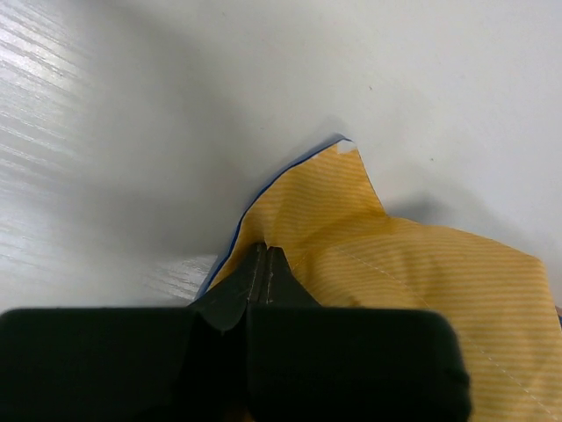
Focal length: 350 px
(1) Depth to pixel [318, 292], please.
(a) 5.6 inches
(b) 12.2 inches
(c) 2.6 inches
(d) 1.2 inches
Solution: (a) 5.6 inches
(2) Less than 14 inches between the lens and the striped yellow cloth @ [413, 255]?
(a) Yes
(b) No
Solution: (a) Yes
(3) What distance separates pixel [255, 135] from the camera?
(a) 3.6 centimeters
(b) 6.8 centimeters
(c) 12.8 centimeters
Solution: (c) 12.8 centimeters
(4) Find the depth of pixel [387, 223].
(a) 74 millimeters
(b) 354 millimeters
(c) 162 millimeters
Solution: (c) 162 millimeters
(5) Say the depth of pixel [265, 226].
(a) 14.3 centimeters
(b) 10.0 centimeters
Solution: (a) 14.3 centimeters
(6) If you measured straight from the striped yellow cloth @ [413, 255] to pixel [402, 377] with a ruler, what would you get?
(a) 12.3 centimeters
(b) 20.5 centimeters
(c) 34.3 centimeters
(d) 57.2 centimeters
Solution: (a) 12.3 centimeters
